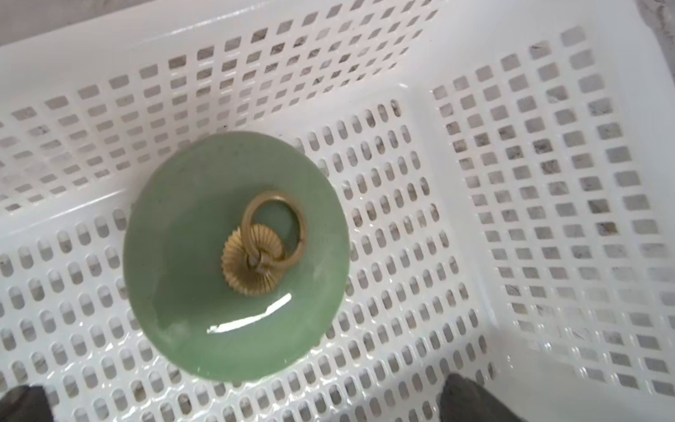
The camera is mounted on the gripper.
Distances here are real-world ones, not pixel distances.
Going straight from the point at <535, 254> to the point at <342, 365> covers 112 mm.
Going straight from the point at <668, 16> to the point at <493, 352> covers 269 mm.
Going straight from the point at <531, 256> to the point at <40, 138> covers 228 mm.
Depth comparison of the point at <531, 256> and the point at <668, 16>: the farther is the point at <668, 16>.
